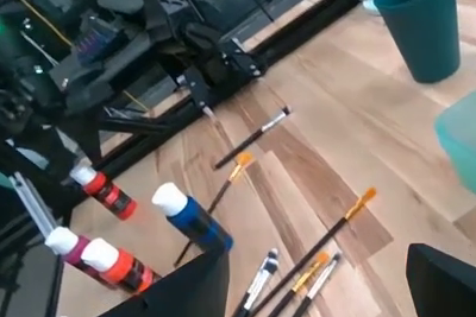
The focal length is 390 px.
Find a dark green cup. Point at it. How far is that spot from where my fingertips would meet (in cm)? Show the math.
Where the fingertips would meet: at (325, 257), depth ≈ 10.9 cm
Dark green cup: at (414, 1), depth ≈ 36.5 cm
Forward = object depth − fingertip depth = 36.5 − 10.9 = 25.6 cm
Right of the fingertips ≈ 11.0 cm
Down from the fingertips ≈ -20.0 cm
Total distance = √(forward² + right² + down²) = √(25.6² + 11.0² + (-20.0)²) = 34.3 cm
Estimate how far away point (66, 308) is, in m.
0.506
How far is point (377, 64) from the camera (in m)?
0.525
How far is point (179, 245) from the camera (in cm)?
47.4
